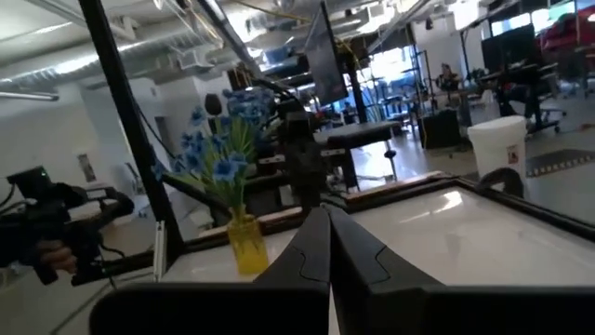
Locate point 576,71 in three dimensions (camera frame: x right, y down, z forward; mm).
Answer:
(3865, -1367, 4172)

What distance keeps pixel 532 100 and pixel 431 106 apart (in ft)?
4.543

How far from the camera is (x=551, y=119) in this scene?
4239 mm

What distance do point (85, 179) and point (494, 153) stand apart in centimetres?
567.1

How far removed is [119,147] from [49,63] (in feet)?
5.060

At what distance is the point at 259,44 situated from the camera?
5.386 meters

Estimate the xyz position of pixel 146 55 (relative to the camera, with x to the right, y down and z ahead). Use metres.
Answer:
(-2.503, -1.847, 4.863)

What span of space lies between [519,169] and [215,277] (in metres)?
3.000

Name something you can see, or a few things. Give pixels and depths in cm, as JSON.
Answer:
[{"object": "yellow vase", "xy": [246, 244], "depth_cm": 57.0}]

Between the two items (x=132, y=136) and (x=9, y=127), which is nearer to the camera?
(x=132, y=136)

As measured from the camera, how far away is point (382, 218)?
26.63 inches

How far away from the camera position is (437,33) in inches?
200.58

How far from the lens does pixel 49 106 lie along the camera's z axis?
460.5 centimetres

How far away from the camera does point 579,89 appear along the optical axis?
4206 millimetres

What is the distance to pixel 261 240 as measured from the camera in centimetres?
58.5

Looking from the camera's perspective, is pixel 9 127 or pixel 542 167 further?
pixel 9 127

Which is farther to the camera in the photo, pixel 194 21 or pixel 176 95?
pixel 176 95

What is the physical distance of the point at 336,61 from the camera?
1.202 meters
